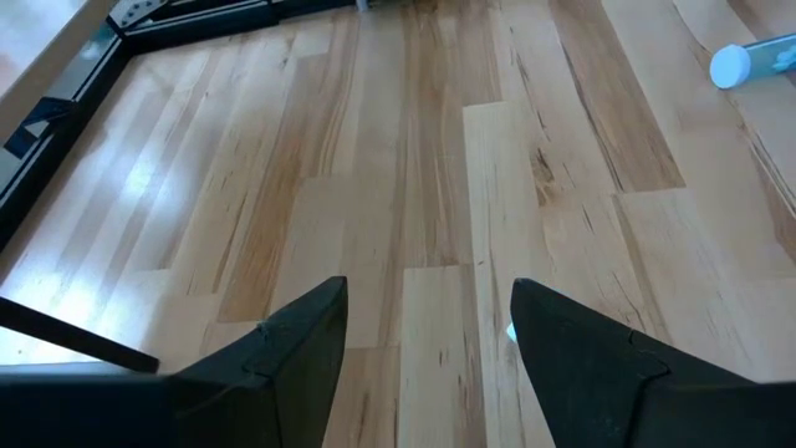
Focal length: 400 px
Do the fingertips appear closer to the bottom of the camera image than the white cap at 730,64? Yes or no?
Yes.
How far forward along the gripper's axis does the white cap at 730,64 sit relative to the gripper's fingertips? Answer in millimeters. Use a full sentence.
The remaining forward travel before the fingers are even with the white cap at 730,64 is 193 mm.
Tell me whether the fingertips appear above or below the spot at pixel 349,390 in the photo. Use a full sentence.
In the photo, the fingertips are above the spot at pixel 349,390.
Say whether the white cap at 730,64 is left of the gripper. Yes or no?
No
